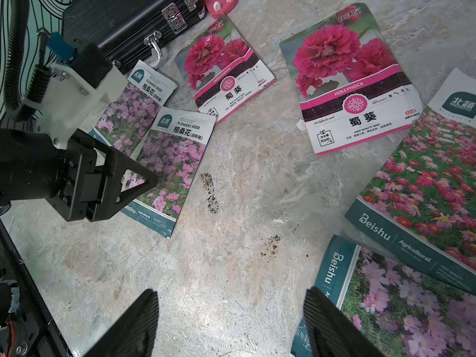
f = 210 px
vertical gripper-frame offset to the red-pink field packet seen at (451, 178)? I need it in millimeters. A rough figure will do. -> 8 millimeters up
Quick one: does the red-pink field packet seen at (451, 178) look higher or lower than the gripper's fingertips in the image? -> higher
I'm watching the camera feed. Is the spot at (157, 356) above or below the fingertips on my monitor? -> below
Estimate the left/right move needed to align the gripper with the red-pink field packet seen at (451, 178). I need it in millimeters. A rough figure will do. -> 202 millimeters to the right
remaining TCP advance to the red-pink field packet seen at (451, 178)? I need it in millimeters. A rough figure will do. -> 105 millimeters
